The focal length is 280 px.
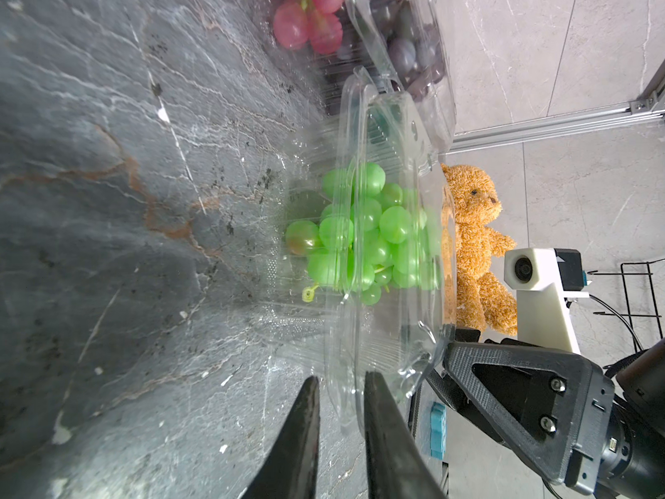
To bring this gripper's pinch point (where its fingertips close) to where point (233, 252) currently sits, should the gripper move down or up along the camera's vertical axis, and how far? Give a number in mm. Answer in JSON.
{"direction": "up", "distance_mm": 46}

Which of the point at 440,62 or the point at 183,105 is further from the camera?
the point at 440,62

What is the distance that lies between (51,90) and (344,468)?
0.819 ft

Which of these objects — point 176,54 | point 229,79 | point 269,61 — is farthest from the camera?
point 269,61

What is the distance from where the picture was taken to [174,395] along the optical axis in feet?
0.340

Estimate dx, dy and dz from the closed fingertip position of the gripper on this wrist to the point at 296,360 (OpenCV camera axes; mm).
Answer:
(-24, 13, 67)

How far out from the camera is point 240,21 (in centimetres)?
12.8

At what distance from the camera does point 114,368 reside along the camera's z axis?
8.8 cm

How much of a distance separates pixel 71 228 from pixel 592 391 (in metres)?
0.247

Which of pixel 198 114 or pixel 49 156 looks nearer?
pixel 49 156

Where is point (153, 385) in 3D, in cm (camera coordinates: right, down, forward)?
(-6.0, 4.2, 9.8)

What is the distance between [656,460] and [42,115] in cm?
30.9

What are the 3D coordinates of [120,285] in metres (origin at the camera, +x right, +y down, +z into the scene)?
(-0.065, 0.010, 0.089)

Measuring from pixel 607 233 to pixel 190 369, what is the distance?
2.515ft

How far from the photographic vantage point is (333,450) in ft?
0.650

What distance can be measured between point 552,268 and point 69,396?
0.264 metres

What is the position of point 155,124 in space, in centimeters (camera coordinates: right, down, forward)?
(-6.1, -4.0, 9.7)

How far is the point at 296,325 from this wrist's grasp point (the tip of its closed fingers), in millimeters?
72

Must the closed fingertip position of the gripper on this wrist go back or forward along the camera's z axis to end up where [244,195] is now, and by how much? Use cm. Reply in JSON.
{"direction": "forward", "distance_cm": 3.4}

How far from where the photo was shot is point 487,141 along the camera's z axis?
68.7 cm

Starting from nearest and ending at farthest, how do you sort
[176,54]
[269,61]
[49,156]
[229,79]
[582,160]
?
1. [49,156]
2. [176,54]
3. [229,79]
4. [269,61]
5. [582,160]

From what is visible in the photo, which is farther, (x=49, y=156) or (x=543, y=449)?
(x=543, y=449)

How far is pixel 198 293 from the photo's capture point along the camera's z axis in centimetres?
11.1

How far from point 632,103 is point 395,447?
2.757ft

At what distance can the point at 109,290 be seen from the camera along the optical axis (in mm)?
87

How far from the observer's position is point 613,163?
1.856 ft

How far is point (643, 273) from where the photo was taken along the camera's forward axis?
0.512 meters
